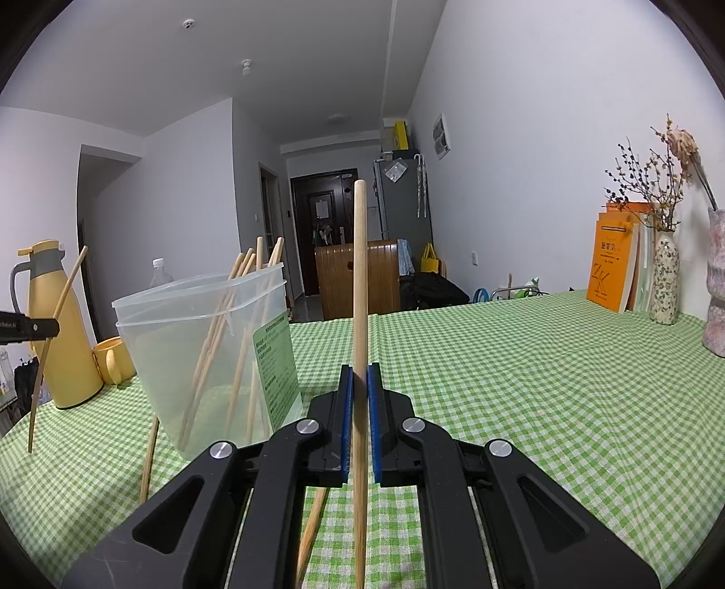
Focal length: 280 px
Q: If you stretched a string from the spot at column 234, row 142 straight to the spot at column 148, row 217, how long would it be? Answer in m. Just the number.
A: 1.36
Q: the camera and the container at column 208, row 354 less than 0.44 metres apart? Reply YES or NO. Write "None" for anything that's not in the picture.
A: YES
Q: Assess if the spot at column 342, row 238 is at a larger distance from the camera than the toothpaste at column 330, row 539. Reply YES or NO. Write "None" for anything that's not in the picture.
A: None
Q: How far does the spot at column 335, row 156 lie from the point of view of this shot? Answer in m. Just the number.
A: 4.45
